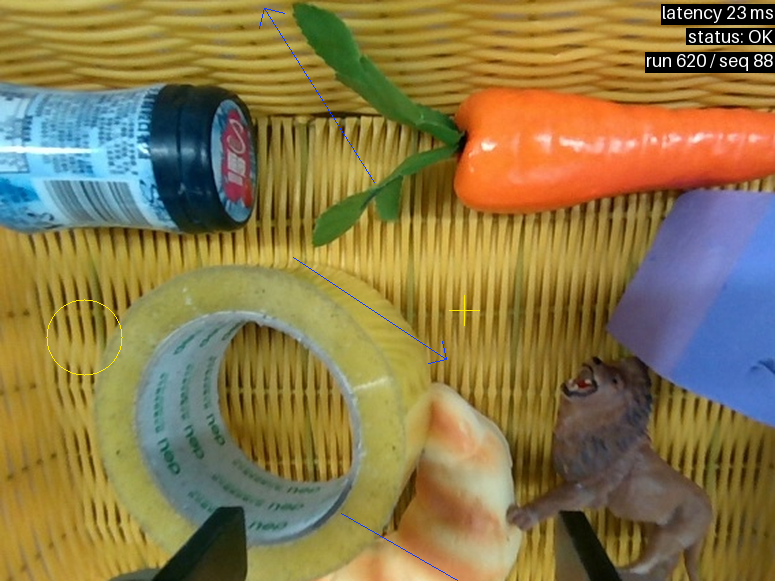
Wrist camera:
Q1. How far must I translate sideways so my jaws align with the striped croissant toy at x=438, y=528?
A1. Right by 1 cm.

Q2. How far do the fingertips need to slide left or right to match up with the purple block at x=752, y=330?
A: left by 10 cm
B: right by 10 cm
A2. B

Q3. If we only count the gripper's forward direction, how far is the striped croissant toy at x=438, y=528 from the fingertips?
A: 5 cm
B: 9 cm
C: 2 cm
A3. A

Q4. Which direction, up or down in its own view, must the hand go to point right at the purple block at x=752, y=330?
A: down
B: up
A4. B

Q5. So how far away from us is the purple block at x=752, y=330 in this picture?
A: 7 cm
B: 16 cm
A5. B

